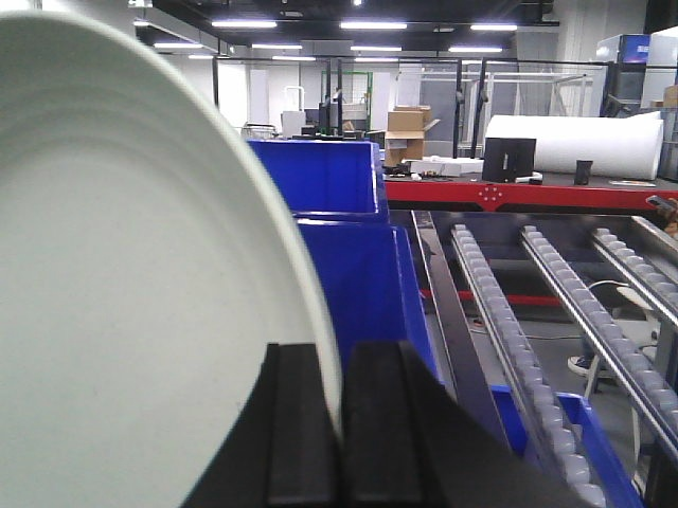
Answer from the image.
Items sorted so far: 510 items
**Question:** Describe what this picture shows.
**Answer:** A large, smooth, pale whitish object fills the left side of the view, with blue bins, metal roller rails, cardboard boxes and a big white roll in a brightly lit industrial space behind it.

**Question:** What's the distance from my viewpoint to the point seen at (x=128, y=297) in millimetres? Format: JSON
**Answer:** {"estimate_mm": 170}

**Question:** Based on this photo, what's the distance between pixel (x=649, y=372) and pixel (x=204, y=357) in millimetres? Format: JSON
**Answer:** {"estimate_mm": 674}

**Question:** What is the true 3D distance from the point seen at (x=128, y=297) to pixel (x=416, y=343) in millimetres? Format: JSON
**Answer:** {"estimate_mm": 250}

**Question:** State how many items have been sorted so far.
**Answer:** So far, 510 items have been sorted.

